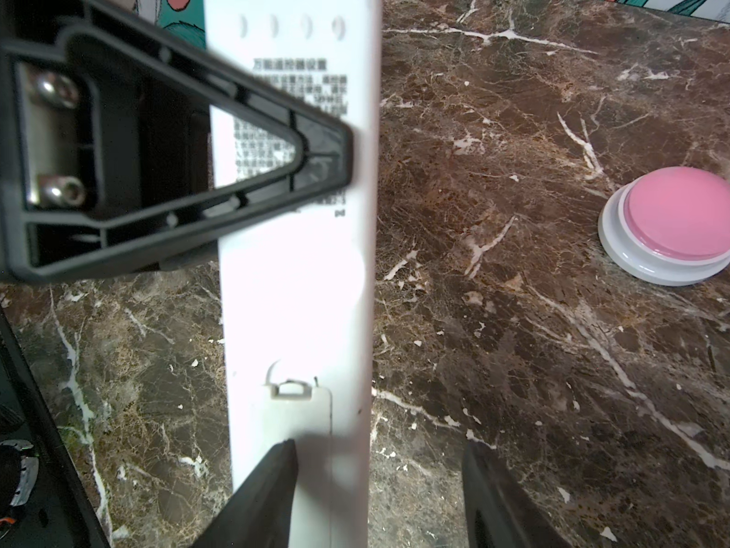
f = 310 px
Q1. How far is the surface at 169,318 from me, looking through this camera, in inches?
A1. 12.8 in

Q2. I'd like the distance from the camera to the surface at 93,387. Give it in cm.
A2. 31.4 cm

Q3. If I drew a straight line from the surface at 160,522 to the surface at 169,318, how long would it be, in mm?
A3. 168 mm

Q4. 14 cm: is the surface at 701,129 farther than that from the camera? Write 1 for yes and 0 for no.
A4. 1

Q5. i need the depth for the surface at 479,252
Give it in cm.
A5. 27.0 cm

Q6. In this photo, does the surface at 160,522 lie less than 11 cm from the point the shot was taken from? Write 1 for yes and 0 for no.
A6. 0

